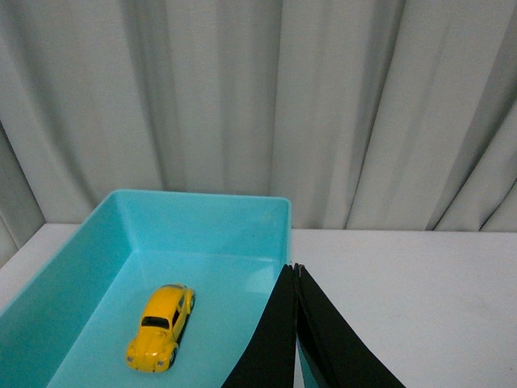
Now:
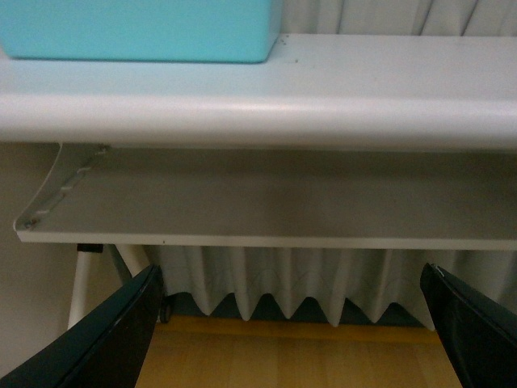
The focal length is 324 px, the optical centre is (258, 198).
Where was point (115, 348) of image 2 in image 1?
on the gripper
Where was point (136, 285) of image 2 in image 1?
on the gripper
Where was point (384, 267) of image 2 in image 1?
hidden
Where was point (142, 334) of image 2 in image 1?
on the gripper
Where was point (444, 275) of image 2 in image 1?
on the gripper
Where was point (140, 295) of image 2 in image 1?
on the gripper
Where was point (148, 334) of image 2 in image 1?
on the gripper
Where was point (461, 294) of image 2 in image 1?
on the gripper
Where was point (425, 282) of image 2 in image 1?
on the gripper
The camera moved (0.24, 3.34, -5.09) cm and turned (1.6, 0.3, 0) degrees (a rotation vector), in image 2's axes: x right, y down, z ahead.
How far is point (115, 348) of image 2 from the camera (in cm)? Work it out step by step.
In image 1: it moves with the camera, so can't triangulate
Depth by eye ≈ 7.3 cm
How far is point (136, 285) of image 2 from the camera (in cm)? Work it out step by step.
In image 1: it moves with the camera, so can't triangulate
Depth by eye ≈ 8.5 cm
